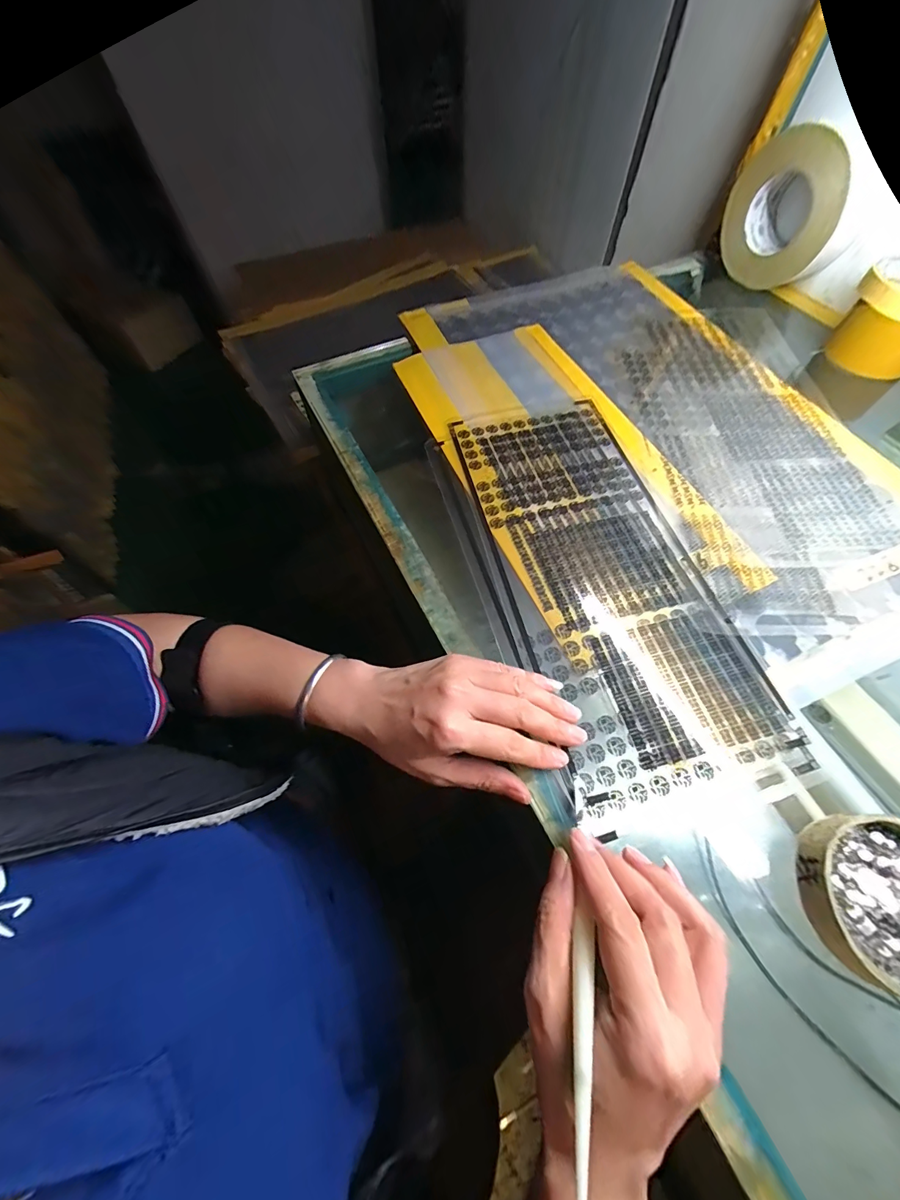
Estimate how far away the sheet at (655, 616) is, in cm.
33.6
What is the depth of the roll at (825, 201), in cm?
49.3
